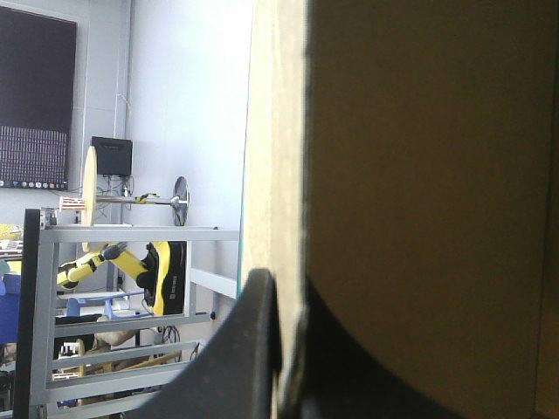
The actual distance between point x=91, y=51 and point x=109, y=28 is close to 1.1 ft.
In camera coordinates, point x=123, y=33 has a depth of 15.4 ft.
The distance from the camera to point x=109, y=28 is 15.1 ft.
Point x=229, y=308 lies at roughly 8.7 ft from the camera.
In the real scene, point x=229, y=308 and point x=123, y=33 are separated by 11.2 ft, point to point.
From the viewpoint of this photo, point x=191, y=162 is 10.9 ft away.
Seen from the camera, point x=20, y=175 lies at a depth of 14.2 ft.
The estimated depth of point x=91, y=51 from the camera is 14.9 ft.
